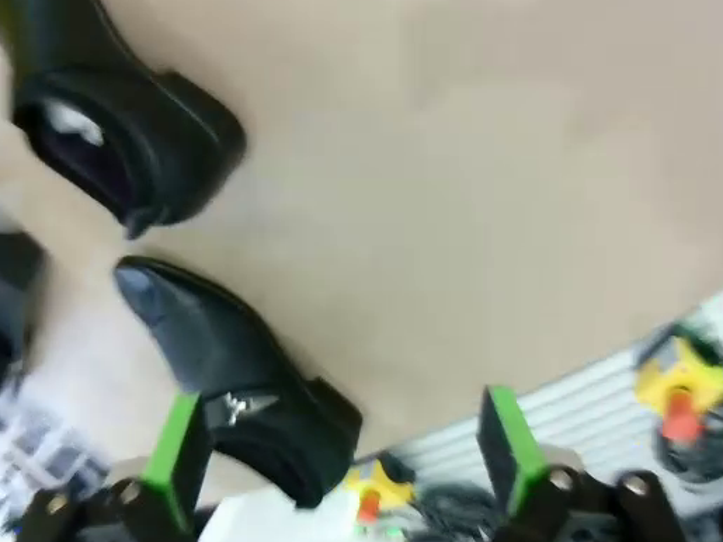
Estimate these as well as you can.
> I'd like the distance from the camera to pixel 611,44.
From where the picture was taken, pixel 611,44 is about 21.5 centimeters away.
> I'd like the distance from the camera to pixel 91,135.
From where the picture was taken, pixel 91,135 is about 26.8 centimeters away.
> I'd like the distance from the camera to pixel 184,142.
From where the picture was taken, pixel 184,142 is about 26.0 centimeters away.
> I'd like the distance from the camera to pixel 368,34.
From where the picture was taken, pixel 368,34 is about 25.4 centimeters away.
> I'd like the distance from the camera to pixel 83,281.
From where the picture was taken, pixel 83,281 is about 49.3 centimeters away.
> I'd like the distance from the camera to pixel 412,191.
From where the picture was taken, pixel 412,191 is about 30.7 centimeters away.
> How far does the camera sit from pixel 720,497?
Pixel 720,497 appears at a camera distance of 58.2 centimeters.
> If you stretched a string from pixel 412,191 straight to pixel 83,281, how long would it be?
Going straight from pixel 412,191 to pixel 83,281 covers 38.4 centimeters.
